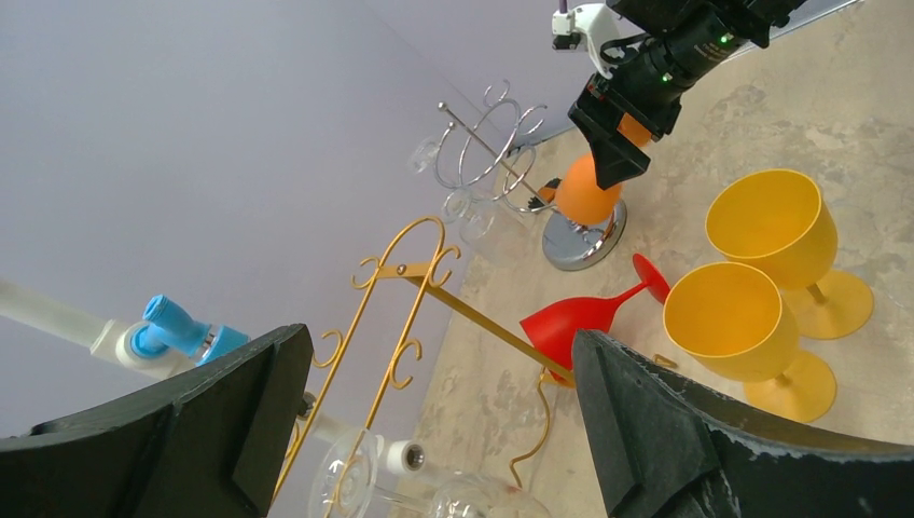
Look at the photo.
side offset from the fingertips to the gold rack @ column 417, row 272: left by 28 millimetres
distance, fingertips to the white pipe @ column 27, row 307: 400 millimetres
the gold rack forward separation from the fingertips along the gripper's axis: 157 millimetres
